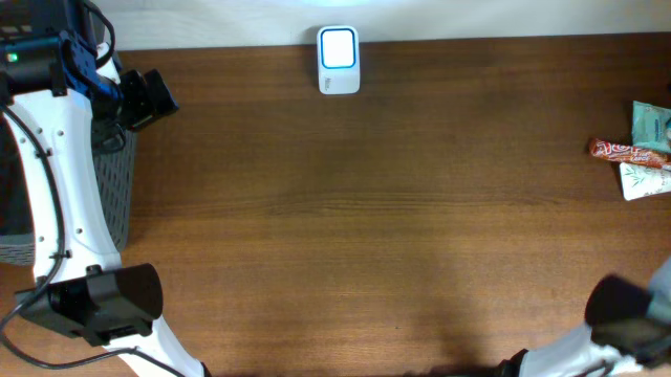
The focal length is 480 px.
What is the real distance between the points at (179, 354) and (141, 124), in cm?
30.9
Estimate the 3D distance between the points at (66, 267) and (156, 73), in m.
0.32
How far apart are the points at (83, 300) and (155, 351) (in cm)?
11.5
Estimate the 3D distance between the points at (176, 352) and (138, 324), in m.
0.13
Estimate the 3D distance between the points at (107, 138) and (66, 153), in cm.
18.8
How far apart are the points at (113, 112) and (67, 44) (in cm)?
13.3
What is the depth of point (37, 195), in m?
0.44
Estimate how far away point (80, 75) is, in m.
0.48
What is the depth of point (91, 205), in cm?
46.1
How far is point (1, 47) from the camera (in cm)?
44.9
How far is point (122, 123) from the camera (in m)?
0.62
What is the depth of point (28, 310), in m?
0.43
